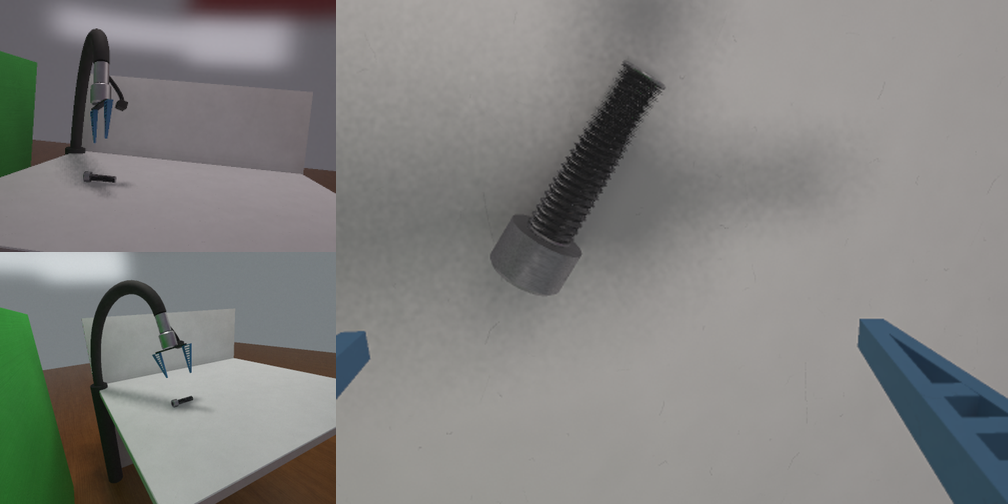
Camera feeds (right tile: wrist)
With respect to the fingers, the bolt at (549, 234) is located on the left.
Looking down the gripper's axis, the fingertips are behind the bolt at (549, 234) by 9.6 cm.
